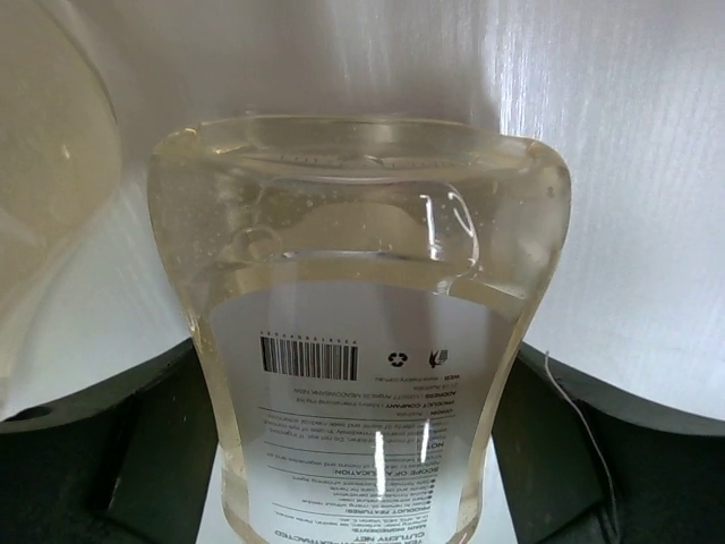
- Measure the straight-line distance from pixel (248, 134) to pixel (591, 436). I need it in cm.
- 10.3 centimetres
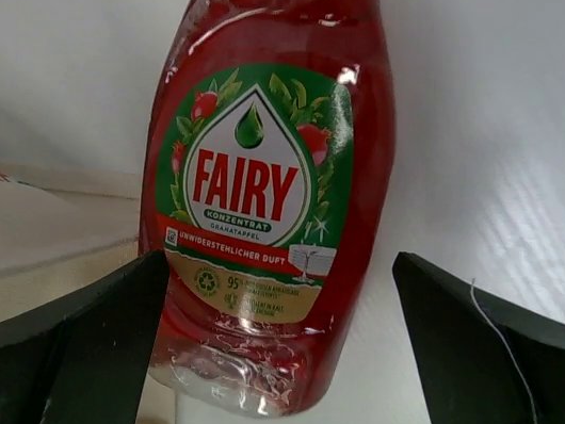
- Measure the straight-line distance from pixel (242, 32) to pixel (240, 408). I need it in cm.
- 13.1 centimetres
